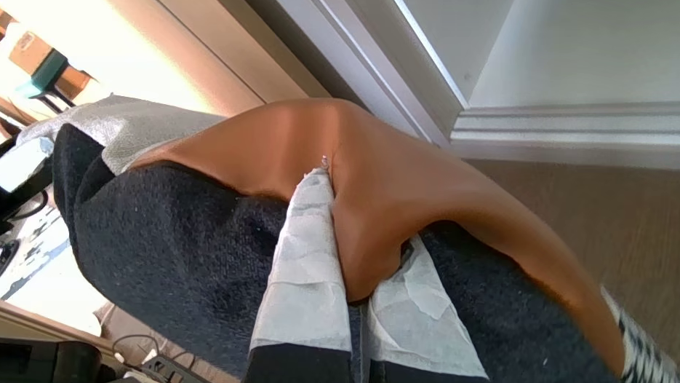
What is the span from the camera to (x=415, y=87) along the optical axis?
1.055 metres

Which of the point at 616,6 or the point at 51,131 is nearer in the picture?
the point at 51,131

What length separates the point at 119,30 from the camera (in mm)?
1076

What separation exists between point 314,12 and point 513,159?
55.1cm

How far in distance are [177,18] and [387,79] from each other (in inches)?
17.64

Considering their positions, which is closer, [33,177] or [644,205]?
[33,177]

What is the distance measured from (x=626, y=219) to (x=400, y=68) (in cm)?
51.7

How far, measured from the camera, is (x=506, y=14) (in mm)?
1225

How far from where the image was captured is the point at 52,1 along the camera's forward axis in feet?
3.514

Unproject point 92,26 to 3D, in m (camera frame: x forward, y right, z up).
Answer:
(1.119, -0.607, 0.405)

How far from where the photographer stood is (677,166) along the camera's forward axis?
2.909ft

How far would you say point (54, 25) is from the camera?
3.909ft

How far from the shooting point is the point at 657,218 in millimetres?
867

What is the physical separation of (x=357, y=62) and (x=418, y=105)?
6.95 inches

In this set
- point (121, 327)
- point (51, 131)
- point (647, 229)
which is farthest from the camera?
point (121, 327)

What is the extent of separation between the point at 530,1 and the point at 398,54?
0.463 m

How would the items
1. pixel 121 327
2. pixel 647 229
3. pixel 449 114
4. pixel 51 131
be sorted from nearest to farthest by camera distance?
pixel 51 131 → pixel 647 229 → pixel 449 114 → pixel 121 327

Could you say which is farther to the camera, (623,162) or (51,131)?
(623,162)

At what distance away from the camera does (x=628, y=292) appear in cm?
83.1

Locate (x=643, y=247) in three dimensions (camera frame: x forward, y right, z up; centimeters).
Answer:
(85.4, 52.9, -10.0)

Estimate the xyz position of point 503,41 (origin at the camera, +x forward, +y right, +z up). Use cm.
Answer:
(122.2, 40.6, 37.2)

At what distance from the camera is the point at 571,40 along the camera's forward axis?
1113 millimetres

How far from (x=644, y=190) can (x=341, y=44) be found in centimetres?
63.5
